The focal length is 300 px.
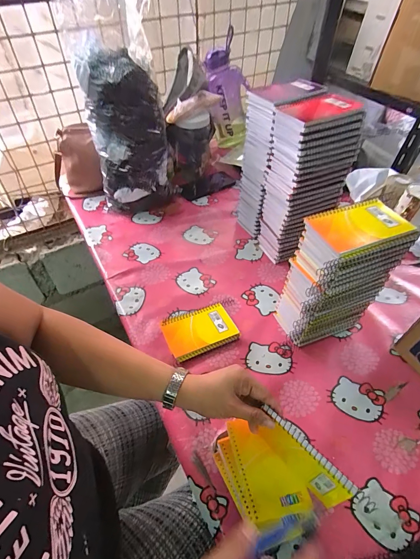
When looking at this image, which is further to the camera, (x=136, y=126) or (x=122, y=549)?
(x=136, y=126)

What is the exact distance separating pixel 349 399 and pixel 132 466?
1.290ft

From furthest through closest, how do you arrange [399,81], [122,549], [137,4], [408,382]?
[399,81]
[137,4]
[408,382]
[122,549]

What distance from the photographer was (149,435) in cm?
55.3

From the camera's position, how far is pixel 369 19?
1.028m

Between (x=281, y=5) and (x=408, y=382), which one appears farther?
(x=281, y=5)

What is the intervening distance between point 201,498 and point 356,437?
25.5 centimetres

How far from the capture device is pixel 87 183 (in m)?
0.893

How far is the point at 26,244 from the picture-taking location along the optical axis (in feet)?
3.428

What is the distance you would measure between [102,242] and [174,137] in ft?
1.261

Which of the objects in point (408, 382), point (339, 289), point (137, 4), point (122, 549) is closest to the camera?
point (122, 549)

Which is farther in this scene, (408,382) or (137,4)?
(137,4)

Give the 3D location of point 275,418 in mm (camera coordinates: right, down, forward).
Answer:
(79, 173, 350)

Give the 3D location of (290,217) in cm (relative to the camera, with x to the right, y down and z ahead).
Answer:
(16.1, -11.5, 65.6)

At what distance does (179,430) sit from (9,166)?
89.0 centimetres

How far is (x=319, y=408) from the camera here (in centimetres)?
47.9

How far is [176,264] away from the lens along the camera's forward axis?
722 mm

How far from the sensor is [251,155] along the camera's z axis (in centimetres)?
70.3

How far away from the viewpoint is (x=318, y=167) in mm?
606

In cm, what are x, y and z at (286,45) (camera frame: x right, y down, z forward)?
(24.2, -73.5, 115.2)

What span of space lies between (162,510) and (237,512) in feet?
0.380

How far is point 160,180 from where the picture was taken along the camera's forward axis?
2.714ft

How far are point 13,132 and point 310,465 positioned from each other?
41.29 inches
